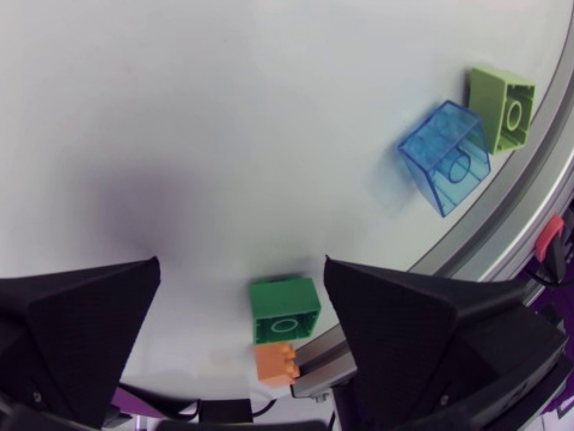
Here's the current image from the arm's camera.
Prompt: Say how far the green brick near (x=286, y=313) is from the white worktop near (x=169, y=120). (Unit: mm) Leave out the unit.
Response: 92

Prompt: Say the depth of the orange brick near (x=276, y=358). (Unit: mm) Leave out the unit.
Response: 165

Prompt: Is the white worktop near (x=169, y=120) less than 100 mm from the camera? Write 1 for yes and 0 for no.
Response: 1

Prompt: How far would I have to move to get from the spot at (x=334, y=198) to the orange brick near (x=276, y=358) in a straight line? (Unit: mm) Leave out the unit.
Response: 118

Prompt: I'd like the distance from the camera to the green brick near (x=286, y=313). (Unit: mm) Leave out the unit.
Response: 116

